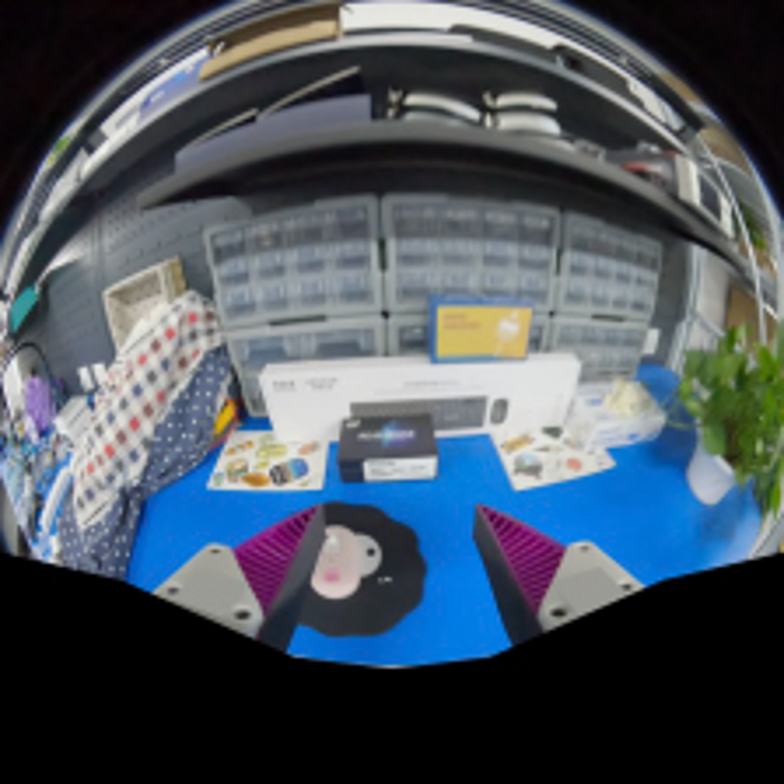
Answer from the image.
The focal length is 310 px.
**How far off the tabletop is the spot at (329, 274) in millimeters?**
approximately 276 mm

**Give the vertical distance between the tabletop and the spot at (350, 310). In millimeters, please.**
approximately 213 mm

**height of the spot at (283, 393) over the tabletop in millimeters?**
approximately 107 mm

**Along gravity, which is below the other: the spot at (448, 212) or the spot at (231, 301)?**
the spot at (231, 301)

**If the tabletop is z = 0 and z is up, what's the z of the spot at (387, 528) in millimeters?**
approximately 0 mm

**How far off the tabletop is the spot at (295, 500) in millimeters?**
approximately 0 mm

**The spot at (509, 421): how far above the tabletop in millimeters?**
approximately 27 mm

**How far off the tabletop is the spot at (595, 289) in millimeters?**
approximately 255 mm

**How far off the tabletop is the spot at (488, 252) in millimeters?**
approximately 302 mm

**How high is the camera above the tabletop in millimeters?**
approximately 358 mm

